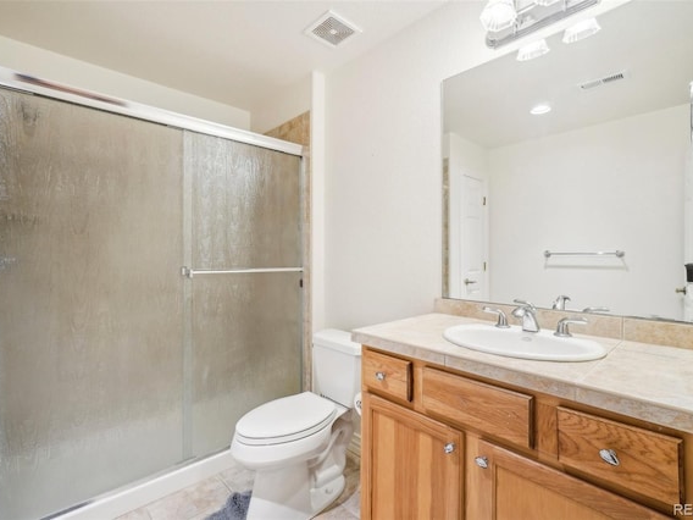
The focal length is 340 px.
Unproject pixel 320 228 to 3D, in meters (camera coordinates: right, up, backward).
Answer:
(-0.17, 0.20, -2.26)

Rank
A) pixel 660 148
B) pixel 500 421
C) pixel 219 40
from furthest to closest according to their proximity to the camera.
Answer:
1. pixel 219 40
2. pixel 660 148
3. pixel 500 421

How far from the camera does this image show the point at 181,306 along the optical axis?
6.04ft

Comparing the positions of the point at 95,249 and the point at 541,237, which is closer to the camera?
the point at 541,237

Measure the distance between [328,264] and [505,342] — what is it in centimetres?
129

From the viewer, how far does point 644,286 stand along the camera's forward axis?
1070 mm

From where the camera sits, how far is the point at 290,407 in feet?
5.32

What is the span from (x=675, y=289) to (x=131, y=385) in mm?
2218

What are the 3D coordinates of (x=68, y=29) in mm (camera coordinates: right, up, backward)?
(-1434, 1193, -1852)

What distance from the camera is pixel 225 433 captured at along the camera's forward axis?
1.99m

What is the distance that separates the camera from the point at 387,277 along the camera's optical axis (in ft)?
6.06

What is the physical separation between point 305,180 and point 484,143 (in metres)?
1.19

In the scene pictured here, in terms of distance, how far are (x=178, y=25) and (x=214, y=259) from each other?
1.22 metres

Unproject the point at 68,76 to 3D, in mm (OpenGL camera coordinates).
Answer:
(-1642, 1090, -2120)

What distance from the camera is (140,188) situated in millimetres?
1729

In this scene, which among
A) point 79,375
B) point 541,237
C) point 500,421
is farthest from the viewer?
point 79,375

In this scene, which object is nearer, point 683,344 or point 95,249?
point 683,344

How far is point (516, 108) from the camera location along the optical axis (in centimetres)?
139

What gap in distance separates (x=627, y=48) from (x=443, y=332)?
3.73ft

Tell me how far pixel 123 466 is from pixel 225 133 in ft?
5.76

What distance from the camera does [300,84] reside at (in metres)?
2.32

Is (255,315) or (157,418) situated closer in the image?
(157,418)

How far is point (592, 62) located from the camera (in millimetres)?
1174
